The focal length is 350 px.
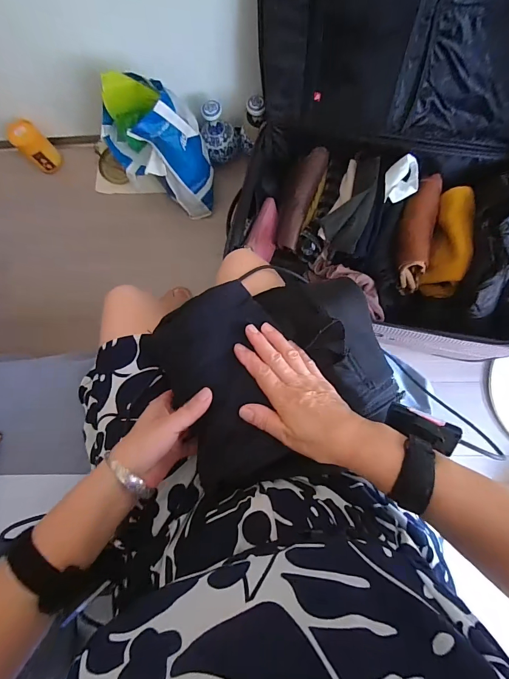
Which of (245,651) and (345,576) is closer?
(245,651)

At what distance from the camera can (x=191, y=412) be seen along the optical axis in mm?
365

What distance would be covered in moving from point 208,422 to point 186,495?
3.78 inches

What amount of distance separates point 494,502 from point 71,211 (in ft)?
6.132

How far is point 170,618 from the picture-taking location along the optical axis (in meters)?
0.206

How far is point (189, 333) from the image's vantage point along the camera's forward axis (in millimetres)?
407

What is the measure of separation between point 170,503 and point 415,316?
2.607 feet

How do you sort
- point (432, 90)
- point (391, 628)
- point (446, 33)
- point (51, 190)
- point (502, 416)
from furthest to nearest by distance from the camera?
1. point (51, 190)
2. point (502, 416)
3. point (432, 90)
4. point (446, 33)
5. point (391, 628)

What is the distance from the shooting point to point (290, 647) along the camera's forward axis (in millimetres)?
173

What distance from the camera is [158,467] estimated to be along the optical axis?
0.366 meters

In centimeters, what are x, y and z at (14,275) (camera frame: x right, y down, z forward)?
(-98.1, -26.2, 141.2)

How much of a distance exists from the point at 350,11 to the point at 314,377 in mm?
768

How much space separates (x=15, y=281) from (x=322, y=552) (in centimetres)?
162.3

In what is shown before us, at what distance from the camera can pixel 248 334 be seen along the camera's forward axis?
1.316ft

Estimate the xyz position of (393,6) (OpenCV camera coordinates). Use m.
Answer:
(0.270, -0.648, 0.672)

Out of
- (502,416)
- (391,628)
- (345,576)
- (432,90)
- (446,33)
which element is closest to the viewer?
(391,628)

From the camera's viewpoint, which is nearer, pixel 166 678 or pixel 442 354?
pixel 166 678

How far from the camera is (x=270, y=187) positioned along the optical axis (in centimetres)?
96.2

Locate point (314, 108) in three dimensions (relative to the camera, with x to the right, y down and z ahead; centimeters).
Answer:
(14.9, -56.9, 85.1)

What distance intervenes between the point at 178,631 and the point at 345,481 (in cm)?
22.8

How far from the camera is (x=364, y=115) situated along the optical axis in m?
0.824

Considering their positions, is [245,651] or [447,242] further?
[447,242]

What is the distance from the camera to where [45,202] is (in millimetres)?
1477
